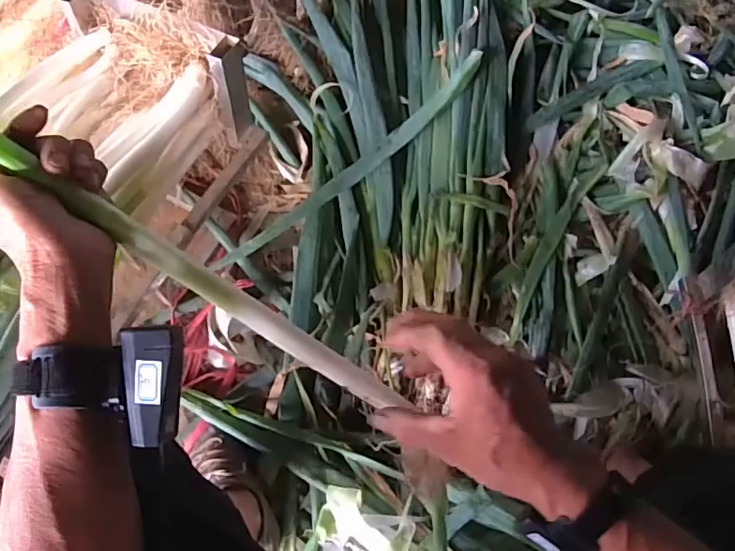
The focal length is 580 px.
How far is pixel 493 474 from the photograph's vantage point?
0.337 metres

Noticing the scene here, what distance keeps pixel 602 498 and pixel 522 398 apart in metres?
0.082

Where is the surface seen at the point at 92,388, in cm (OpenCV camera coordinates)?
(-15.3, 6.4, 29.1)

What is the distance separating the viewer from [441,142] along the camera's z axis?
2.884 ft

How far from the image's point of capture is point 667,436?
71.3 centimetres

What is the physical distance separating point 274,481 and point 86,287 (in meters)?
0.526

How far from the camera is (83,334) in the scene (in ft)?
0.974

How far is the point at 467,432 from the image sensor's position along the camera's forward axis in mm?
347

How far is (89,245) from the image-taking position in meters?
0.312

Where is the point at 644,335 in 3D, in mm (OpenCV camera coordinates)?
(423, 84, 798)

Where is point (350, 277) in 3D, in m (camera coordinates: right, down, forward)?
(-0.024, 0.004, 0.832)

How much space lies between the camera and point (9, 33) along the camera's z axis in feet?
3.570

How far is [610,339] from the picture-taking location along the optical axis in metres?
0.830

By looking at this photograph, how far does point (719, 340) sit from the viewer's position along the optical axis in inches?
31.65
